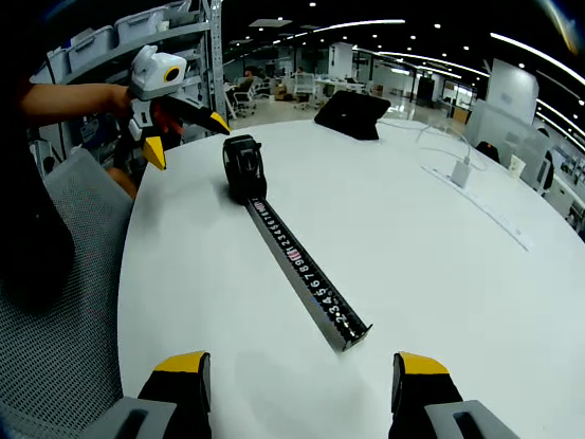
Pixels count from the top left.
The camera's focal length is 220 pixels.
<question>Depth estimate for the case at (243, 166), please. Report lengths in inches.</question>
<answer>11.3</answer>
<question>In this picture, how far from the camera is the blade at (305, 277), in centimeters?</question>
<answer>19.9</answer>
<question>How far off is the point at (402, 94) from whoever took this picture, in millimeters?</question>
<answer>4522</answer>
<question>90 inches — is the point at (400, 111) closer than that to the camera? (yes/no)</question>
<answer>no</answer>
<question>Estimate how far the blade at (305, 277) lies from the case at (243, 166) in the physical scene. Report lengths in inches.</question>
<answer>6.7</answer>
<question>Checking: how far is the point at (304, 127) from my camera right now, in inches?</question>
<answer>24.7</answer>
